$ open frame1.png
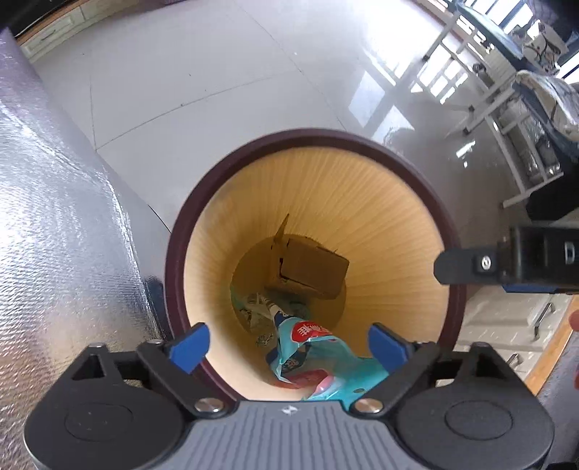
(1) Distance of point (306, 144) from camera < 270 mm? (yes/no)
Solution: Yes
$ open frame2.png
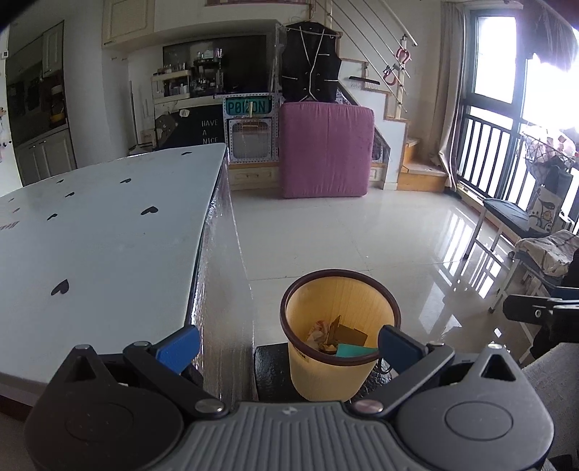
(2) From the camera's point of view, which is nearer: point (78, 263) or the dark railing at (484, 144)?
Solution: point (78, 263)
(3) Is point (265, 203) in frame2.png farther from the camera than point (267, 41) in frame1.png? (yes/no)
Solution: Yes
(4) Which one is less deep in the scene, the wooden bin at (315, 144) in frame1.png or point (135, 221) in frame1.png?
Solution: wooden bin at (315, 144) in frame1.png
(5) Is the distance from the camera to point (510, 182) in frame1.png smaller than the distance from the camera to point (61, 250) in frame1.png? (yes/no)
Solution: No
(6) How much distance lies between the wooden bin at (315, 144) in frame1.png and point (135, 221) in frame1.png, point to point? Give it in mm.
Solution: 316
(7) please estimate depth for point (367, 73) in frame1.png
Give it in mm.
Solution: 890
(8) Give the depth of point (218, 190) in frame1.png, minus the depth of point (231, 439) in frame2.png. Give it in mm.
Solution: 146
